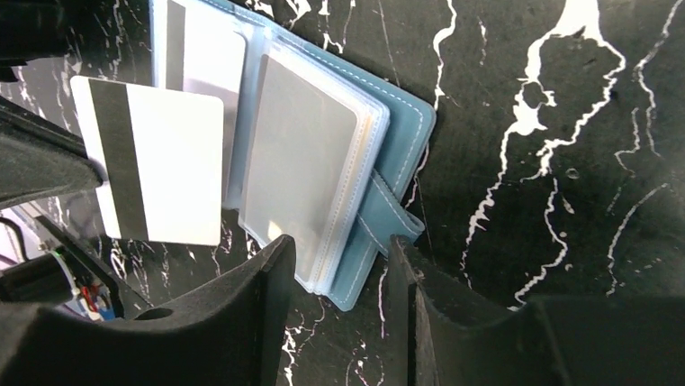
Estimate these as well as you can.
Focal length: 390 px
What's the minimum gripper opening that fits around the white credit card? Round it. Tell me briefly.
About 5 centimetres.
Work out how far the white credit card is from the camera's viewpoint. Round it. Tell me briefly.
17 centimetres.
